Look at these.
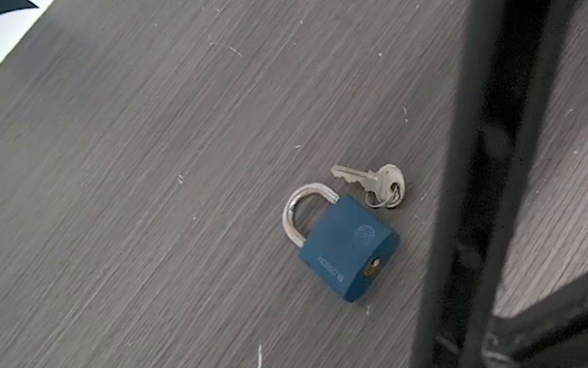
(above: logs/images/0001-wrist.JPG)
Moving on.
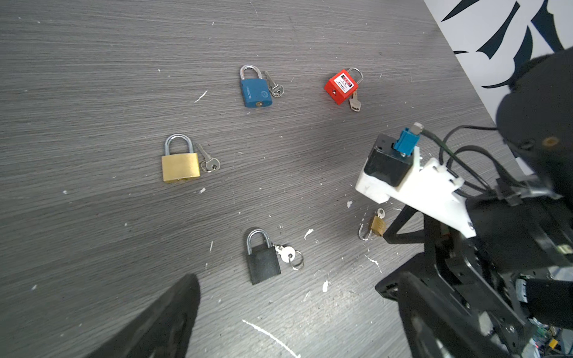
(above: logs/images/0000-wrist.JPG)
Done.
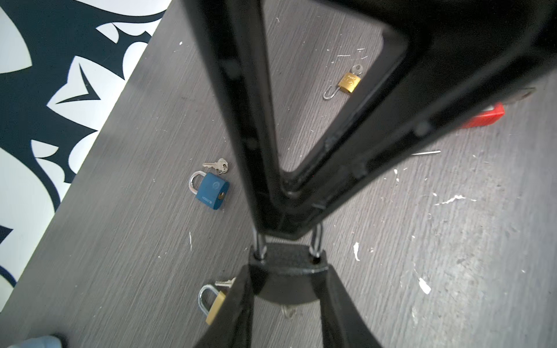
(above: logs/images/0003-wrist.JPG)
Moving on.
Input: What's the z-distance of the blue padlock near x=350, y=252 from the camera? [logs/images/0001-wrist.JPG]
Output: Roughly 9.3 in from the viewpoint.
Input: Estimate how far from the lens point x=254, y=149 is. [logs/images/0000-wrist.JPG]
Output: Somewhere near 10.6 in.
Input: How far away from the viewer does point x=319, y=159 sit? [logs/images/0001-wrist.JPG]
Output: About 11.4 in from the camera.
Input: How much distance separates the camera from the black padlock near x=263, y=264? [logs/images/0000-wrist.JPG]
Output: Its depth is about 8.7 in.
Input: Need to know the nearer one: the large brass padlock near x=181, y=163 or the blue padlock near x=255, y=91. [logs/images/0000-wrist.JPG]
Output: Closer: the large brass padlock
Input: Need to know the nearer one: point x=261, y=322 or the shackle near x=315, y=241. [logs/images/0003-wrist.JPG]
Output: Going with the shackle near x=315, y=241.
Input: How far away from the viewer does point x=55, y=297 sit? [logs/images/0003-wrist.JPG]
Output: Its depth is about 12.9 in.
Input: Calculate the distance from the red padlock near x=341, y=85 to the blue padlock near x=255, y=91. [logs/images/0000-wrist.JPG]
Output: Estimated: 5.6 in.
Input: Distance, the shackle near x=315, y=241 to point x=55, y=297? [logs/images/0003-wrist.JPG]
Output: Roughly 19.7 in in a straight line.
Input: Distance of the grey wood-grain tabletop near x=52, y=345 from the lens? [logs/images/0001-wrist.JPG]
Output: Looks like 13.3 in.
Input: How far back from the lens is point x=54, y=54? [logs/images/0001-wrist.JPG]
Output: Roughly 18.0 in.
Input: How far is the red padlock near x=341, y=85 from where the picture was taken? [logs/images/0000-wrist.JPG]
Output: The depth is 12.8 in.
